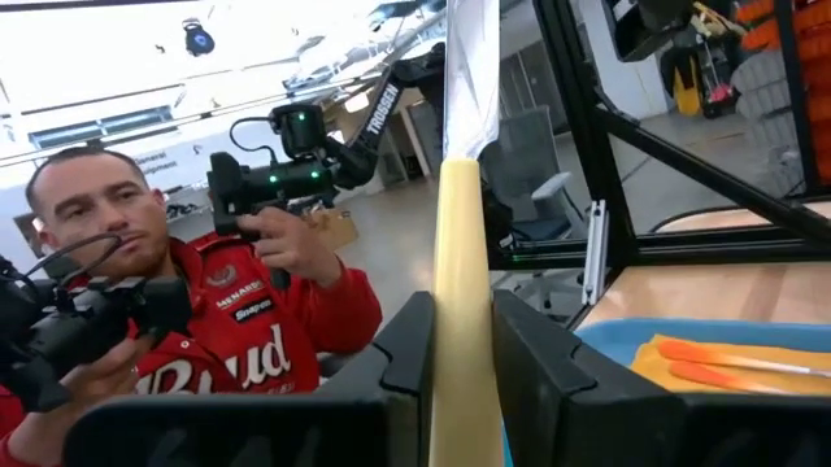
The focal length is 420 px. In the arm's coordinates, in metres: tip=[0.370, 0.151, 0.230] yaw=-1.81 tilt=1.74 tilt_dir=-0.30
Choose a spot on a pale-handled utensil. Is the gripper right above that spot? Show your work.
Pale-handled utensil: at (462, 299)
Where the gripper would land: (457, 308)
Error right in the picture ≈ 0.002 m
Error up in the picture ≈ -0.009 m (measured in the arm's xy plane; from this camera angle, the point appears above the landing spot)
Picture right, in the arm's axes = (cos(yaw), sin(yaw)) = (cos(-1.81), sin(-1.81)) = (-0.237, -0.972)
Picture up, in the arm's axes = (-sin(yaw), cos(yaw)) = (0.972, -0.237)
Move = error right * picture right + error up * picture up = 0.002 * (-0.237, -0.972) + (-0.009) * (0.972, -0.237) = (-0.009, 0.000) m
Target = tip + move = (0.370, 0.151) + (-0.009, 0.000) = (0.361, 0.151) m
Length of the move = sqrt((-0.009)^2 + 0.000^2) = 0.009 m
Lined up (within 0.02 m)? 0.009 < 0.02, so yes
